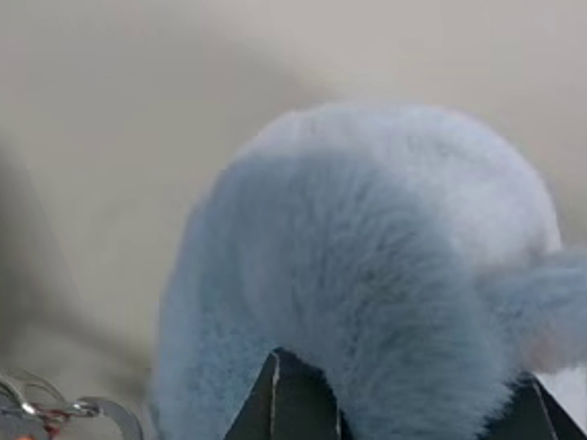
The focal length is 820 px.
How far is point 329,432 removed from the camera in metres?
0.069

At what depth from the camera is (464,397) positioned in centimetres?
6.8

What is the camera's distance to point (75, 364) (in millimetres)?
138

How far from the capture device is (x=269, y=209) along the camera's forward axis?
85 millimetres

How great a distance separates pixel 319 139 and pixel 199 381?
3.2 centimetres

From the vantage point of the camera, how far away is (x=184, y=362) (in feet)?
0.326

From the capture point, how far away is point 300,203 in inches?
3.19

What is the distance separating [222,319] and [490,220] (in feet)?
0.108

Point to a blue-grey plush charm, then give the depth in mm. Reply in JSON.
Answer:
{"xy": [354, 300], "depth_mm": 74}

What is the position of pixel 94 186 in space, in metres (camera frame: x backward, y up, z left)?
(-0.153, 0.006, 0.038)

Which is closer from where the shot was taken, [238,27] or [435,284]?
[435,284]

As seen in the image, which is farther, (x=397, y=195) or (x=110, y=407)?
(x=110, y=407)

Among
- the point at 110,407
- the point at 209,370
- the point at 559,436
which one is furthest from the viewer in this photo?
the point at 110,407

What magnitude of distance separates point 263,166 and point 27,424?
0.221ft

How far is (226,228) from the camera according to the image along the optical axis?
0.308ft

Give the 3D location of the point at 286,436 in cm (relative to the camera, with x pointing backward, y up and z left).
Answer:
(-6.8, -1.8, 0.1)

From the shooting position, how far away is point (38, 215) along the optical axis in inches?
5.89
